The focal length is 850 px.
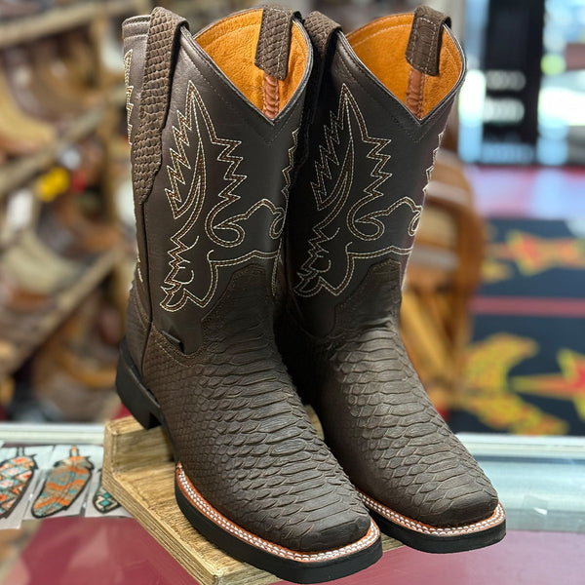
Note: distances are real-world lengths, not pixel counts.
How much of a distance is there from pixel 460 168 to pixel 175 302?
189 centimetres

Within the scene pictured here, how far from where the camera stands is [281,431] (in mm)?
798

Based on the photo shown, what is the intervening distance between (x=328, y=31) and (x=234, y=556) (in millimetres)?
490

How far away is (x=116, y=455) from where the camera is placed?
94cm

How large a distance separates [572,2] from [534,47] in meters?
0.35

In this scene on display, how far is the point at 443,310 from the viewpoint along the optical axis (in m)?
2.38

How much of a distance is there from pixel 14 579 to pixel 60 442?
0.90ft

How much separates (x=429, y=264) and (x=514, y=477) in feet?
4.28

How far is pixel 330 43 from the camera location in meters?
0.79

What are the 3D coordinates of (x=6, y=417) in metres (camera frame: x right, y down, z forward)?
(-0.66, 0.29, 1.94)

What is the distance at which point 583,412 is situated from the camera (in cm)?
243

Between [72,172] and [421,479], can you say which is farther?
[72,172]

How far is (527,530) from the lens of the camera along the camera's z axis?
3.09 feet

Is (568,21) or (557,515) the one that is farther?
(568,21)

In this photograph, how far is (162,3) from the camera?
2.70 metres

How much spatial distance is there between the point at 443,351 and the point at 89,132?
1.16 m

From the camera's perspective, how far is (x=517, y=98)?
5418 mm

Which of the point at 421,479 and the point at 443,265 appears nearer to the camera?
the point at 421,479

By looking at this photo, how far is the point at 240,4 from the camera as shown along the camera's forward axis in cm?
353

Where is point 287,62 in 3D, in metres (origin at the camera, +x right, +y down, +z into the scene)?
(-0.01, -0.21, 0.79)

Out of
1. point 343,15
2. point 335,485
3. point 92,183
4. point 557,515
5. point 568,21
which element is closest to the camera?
point 335,485

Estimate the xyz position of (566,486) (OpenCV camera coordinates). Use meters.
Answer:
(0.33, 0.24, 1.03)

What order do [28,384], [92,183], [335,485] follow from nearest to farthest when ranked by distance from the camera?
1. [335,485]
2. [28,384]
3. [92,183]
